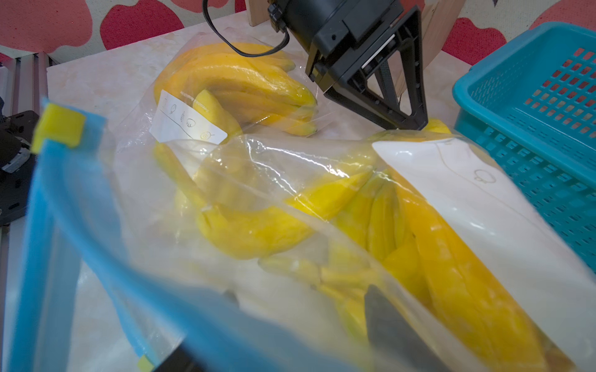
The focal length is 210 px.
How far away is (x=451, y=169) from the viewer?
0.122 meters

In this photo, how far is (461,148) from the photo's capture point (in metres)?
0.131

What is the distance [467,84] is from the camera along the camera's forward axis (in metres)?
0.216

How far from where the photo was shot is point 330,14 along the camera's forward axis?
13.7 cm

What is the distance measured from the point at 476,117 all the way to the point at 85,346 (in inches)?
16.21

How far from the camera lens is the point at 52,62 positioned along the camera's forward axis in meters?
0.465

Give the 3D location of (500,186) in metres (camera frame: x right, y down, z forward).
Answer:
(0.109, 0.004, 0.113)

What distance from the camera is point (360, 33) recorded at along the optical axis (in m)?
0.136

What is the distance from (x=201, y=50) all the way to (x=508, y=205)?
0.320 metres

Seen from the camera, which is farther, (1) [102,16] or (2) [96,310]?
(1) [102,16]

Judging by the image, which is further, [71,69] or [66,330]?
[71,69]

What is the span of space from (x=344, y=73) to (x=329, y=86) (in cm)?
1.7

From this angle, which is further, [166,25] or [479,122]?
[166,25]

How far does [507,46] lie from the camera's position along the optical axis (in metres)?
0.254

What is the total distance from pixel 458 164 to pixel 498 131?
0.127m

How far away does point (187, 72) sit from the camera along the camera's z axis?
0.793 feet

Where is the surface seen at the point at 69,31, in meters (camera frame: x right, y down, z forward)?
(-0.506, -0.303, 0.456)
